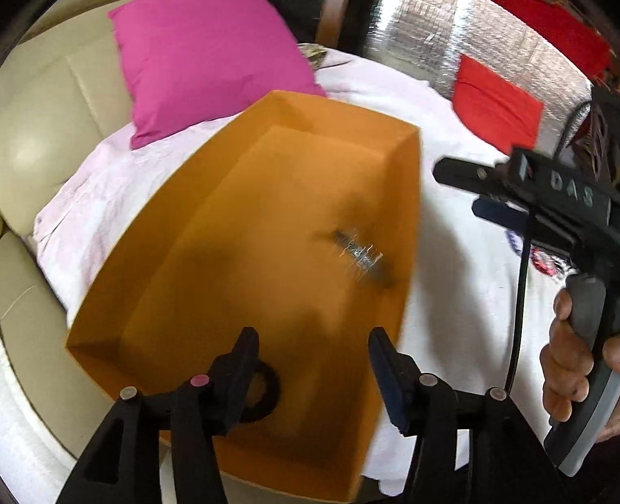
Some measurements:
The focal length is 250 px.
Q1. Please compare the orange box at (411, 217) and the spot at pixel (320, 118) and say which is nearer to the camera.
A1. the orange box at (411, 217)

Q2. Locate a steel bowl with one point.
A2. no steel bowl in this image

Q3. Find the distance between the spot at pixel (278, 169) and the spot at pixel (339, 105). A rough figure will do. Write numbers in words.
A3. four inches

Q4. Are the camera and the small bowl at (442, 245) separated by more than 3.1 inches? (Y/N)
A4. no small bowl visible

